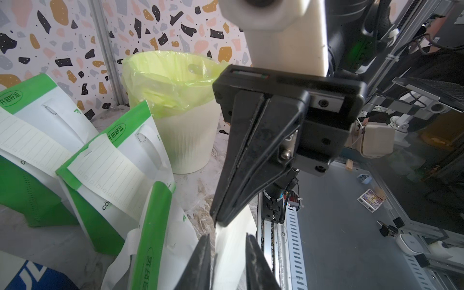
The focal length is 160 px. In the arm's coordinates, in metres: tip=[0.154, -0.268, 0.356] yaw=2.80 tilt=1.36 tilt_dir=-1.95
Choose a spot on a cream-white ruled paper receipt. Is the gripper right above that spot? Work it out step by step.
Cream-white ruled paper receipt: at (102, 168)
Spot straight below the gripper: (228, 246)
Gap right in the picture: about -0.171 m
Gap up in the picture: about 0.130 m
Picture right, in the arm's axes = (cos(yaw), sin(yaw)) = (cos(2.80), sin(2.80)) = (-0.942, 0.335)
Picture up, in the arm's axes = (-sin(yaw), cos(yaw)) = (-0.335, -0.942)
Move = gap right * picture right + gap up * picture up = -0.171 * (-0.942, 0.335) + 0.130 * (-0.335, -0.942) = (0.118, -0.180) m
Goal = tip + move = (0.154, -0.268) + (0.118, -0.180) = (0.272, -0.448) m
Distance to move = sqrt(0.118^2 + (-0.180)^2) = 0.215 m
Lined up (within 0.02 m)? 0.215 >= 0.02, so no
